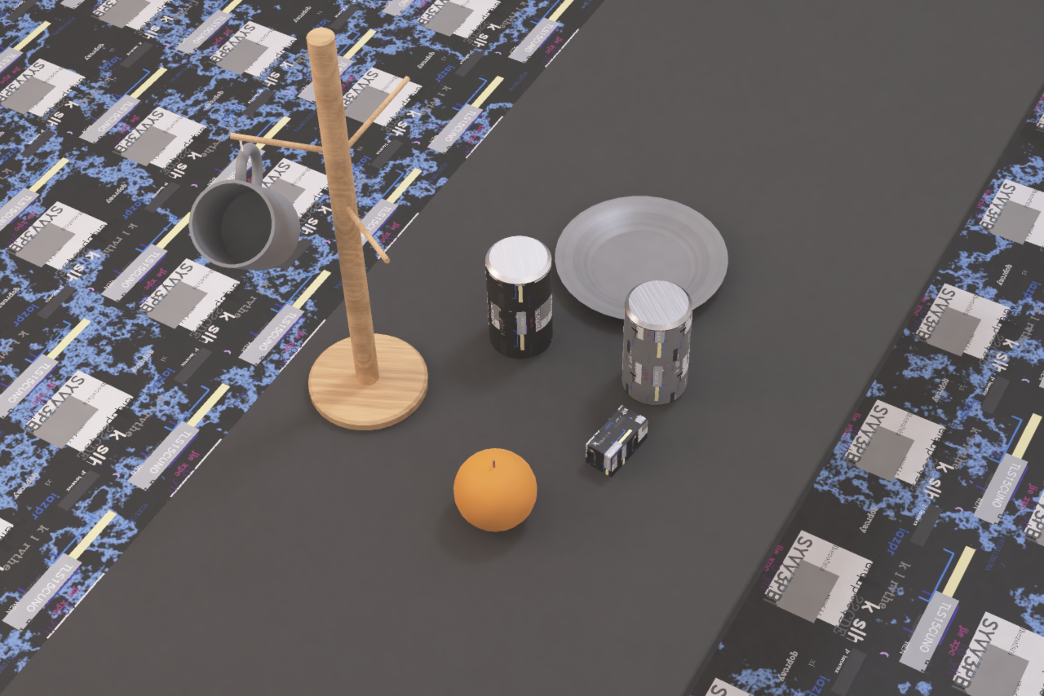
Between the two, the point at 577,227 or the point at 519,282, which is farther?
the point at 577,227

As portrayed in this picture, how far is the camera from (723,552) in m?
1.65

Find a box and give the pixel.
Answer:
[617,441]

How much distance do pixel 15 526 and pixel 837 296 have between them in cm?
127.6

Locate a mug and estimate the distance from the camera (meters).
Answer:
[244,220], 1.635 meters

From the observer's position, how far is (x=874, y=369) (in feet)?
5.88

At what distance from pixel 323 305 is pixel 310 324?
4.5 cm

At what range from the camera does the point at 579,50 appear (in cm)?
213.1

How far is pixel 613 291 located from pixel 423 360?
0.22m

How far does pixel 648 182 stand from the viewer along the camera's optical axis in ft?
6.49

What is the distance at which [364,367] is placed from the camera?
5.749ft

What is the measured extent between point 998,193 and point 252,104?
1289 mm

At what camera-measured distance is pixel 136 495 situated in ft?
8.32

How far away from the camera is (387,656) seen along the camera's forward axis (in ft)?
5.20

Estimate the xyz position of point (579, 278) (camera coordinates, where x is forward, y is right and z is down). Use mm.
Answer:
(1868, 61, -74)

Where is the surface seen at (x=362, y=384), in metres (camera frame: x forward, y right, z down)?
(1.774, -0.161, 0.037)

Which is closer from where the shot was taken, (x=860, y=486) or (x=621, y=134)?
(x=621, y=134)

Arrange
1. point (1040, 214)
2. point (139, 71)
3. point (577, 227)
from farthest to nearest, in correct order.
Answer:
point (139, 71), point (1040, 214), point (577, 227)

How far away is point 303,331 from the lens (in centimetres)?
273.5
